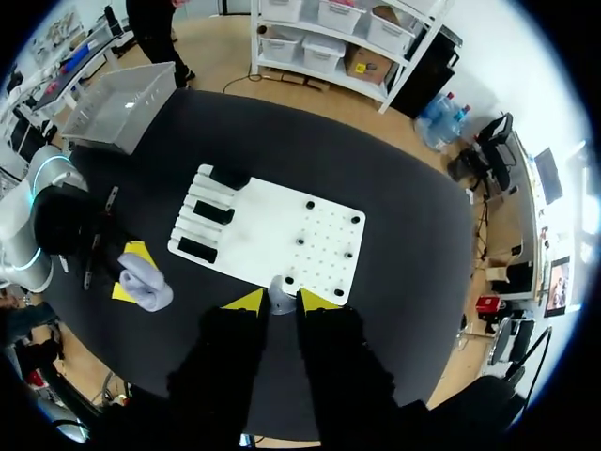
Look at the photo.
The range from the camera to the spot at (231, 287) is 28 cm.
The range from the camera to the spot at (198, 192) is 30 cm.
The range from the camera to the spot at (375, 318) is 29 cm.
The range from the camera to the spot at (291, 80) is 136 cm.
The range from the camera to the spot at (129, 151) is 30 cm.
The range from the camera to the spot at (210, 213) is 27 cm.
